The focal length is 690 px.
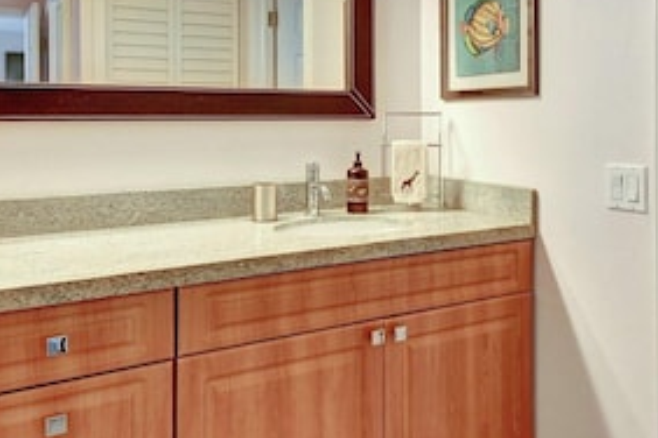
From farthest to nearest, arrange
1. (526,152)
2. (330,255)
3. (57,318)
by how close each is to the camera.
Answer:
1. (526,152)
2. (330,255)
3. (57,318)

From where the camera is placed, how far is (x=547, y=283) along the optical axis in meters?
1.95

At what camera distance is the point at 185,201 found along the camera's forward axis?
6.72 ft

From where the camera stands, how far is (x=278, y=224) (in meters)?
2.03

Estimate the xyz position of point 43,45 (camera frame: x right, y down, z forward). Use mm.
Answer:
(-742, -461, 1834)

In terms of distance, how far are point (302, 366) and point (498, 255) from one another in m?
0.63

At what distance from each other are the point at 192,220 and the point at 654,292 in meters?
1.26

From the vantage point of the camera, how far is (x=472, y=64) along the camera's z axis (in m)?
2.12

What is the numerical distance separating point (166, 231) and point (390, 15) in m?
1.04

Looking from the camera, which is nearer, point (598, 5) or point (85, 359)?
point (85, 359)

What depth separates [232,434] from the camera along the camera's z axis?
1.59 metres

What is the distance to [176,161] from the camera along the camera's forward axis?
6.74ft

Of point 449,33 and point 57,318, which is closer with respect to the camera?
point 57,318

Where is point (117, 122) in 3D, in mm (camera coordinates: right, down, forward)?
(-580, -277, 1958)

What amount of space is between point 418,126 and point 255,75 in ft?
2.01

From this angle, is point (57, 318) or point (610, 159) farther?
point (610, 159)

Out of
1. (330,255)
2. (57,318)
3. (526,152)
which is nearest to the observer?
(57,318)

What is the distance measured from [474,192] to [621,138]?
1.90ft

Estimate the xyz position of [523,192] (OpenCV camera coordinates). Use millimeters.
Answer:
(567, -81, 1969)

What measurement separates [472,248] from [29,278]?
3.49 feet

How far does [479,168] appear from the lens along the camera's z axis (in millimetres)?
2150

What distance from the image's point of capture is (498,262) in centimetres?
191

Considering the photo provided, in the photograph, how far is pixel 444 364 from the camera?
1.85m
